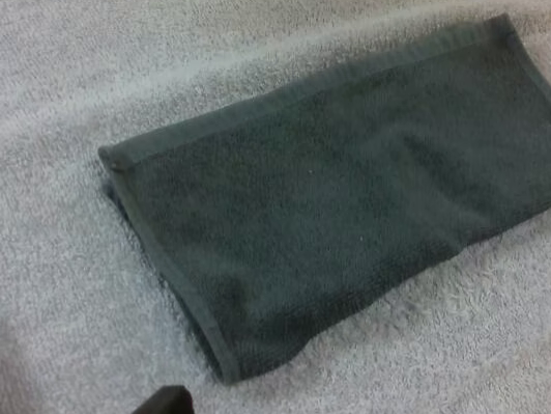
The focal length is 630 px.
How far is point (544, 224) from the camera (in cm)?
38.1
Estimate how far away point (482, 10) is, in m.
0.427
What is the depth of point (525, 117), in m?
0.405
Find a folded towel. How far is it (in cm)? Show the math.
Position in the image: (351, 192)
Edges: (303, 76), (417, 272)
Apparent size = sqrt((417 - 303)^2 + (272 - 76)^2) = 227 px
Physical size ≈ 13.1 cm
Distance = focal length * physical size / apparent size = 630 * 13.1 / 227 = 36.4 cm
